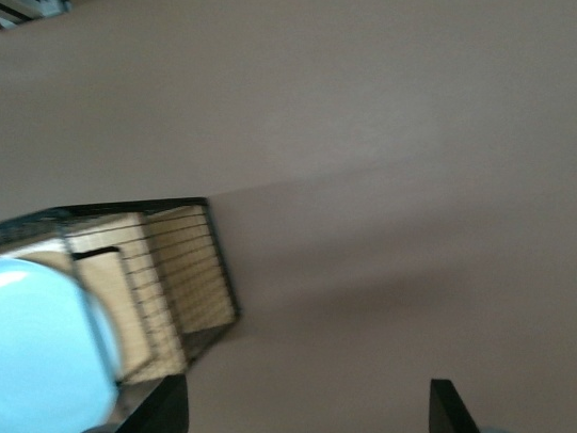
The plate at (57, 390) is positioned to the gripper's left.
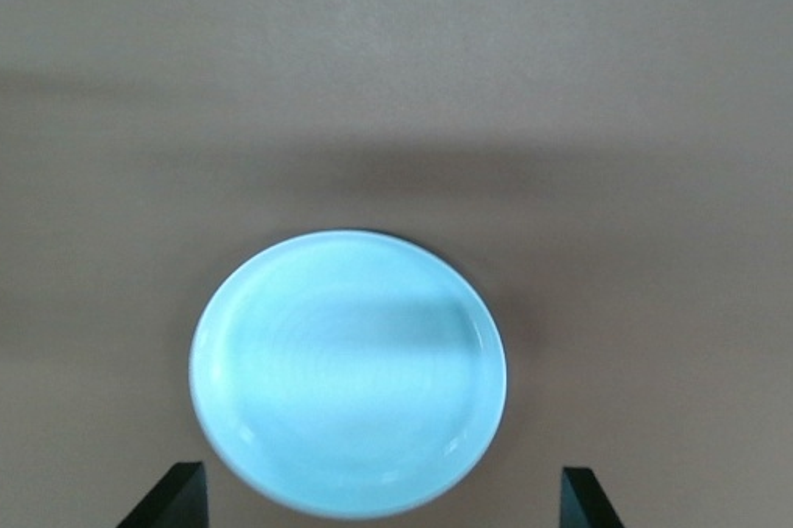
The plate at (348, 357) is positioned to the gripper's left.
